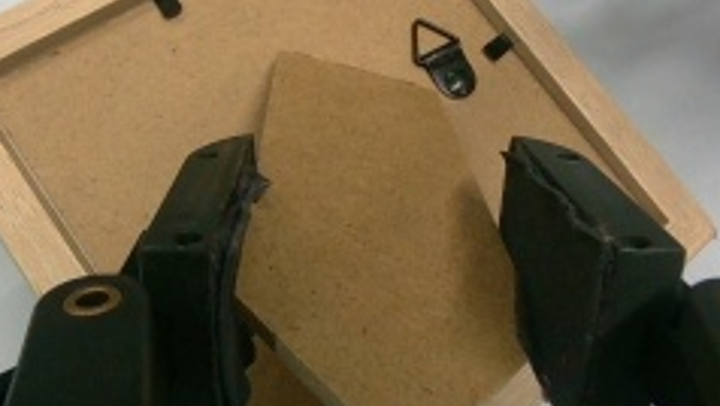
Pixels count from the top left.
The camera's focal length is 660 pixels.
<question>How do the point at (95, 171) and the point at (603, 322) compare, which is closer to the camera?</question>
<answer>the point at (603, 322)</answer>
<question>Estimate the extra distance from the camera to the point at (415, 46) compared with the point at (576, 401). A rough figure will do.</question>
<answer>7 cm</answer>
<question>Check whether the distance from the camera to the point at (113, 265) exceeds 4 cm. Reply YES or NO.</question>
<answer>YES</answer>
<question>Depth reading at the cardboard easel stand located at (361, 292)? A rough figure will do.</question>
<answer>9 cm</answer>
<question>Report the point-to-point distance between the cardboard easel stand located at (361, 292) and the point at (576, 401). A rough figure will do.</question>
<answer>3 cm</answer>
